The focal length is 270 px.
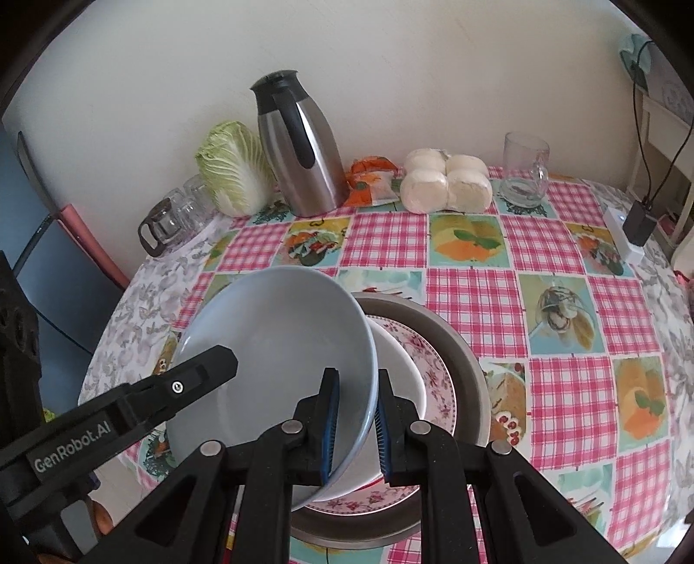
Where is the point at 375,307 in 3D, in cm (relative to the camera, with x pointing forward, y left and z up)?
(25.7, -2.3, -0.2)

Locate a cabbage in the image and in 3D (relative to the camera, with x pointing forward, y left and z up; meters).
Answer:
(234, 174), at (0.426, 0.221, 0.249)

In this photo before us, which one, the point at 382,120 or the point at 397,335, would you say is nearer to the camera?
the point at 397,335

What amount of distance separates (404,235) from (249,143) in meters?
0.342

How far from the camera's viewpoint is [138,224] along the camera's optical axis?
0.833 m

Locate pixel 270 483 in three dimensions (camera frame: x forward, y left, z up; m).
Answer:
(0.050, 0.019, -0.042)

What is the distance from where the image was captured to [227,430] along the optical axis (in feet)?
0.430

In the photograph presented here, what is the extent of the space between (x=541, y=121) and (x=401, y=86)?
30.7 centimetres

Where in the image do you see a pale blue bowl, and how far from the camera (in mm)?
[278, 330], 146 mm

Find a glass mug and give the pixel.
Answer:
(525,174)

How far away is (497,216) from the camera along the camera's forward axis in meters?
0.369

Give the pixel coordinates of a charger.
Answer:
(629, 234)

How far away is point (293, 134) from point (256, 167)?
182mm

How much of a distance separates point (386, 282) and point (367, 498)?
0.255 meters

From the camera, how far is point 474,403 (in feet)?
0.601

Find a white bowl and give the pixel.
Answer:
(399, 373)

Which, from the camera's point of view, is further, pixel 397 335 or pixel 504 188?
pixel 504 188

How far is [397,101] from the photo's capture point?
0.416 metres

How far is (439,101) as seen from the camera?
39.6 cm

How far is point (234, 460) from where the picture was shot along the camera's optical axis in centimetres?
6.2

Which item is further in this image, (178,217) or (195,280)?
(178,217)

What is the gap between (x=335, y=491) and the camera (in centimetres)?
12.4

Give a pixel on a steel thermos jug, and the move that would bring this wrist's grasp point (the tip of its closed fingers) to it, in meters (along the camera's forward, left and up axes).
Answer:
(299, 152), offset (0.202, 0.075, 0.255)
